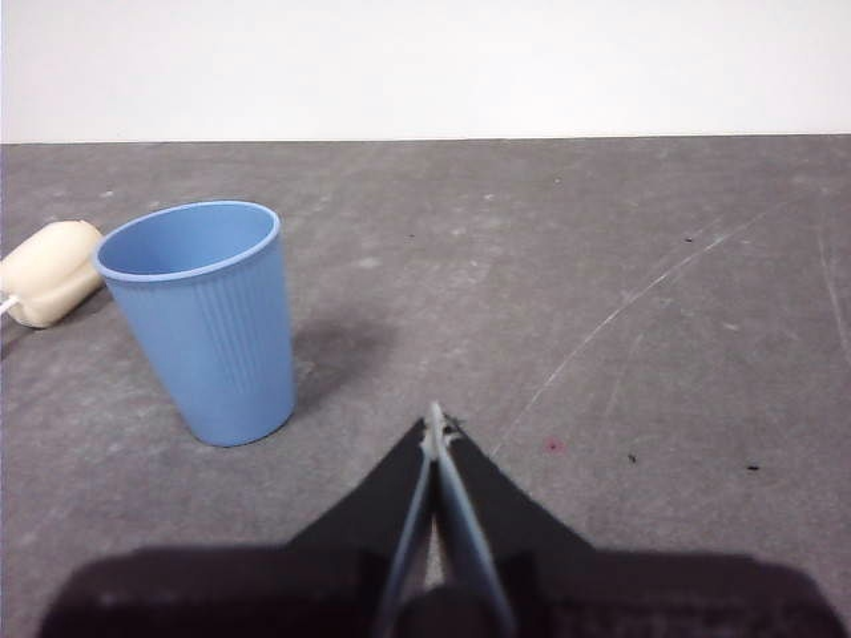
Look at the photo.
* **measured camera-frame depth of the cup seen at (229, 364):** 11.0 in
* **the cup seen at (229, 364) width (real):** 2.7 in
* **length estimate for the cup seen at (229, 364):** 5.1 in
